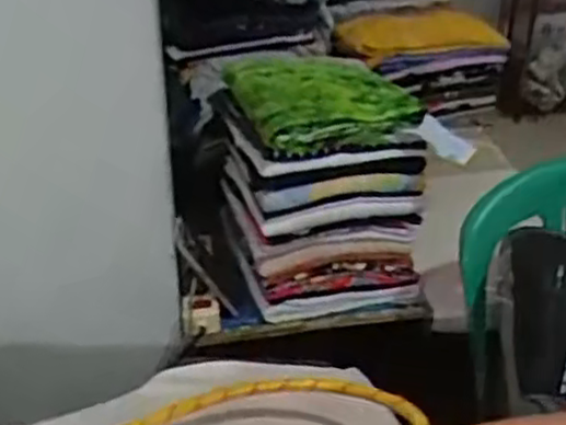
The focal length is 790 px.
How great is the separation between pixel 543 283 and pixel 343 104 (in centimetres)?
41.6

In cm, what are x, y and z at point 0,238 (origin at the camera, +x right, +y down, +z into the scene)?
(-55.0, 5.0, 157.0)

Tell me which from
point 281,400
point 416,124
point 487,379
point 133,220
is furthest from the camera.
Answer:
point 133,220

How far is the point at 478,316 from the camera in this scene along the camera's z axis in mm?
1240

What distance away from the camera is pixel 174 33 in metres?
1.669

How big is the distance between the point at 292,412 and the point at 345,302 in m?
0.360

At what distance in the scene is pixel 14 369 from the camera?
1138 millimetres

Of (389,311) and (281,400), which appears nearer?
(281,400)

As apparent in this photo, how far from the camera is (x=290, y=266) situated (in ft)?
3.886

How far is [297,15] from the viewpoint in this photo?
5.587 ft

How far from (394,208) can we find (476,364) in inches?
12.00

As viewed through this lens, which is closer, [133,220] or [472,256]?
[472,256]

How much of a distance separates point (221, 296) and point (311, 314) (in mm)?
141

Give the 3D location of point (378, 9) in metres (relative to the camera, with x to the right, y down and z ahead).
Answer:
(0.243, -0.518, 2.020)

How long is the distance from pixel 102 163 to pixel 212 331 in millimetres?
370

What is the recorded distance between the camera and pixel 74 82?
4.400 ft

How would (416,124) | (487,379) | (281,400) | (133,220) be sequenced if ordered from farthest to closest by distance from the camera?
(133,220) → (487,379) → (416,124) → (281,400)

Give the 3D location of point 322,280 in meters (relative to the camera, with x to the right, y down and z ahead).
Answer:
(0.060, 0.104, 1.208)

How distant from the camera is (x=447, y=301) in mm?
1307

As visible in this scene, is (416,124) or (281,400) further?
(416,124)

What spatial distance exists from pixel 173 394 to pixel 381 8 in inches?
52.91

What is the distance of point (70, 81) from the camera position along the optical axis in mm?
1335

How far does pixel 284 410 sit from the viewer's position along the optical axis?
2.920 ft
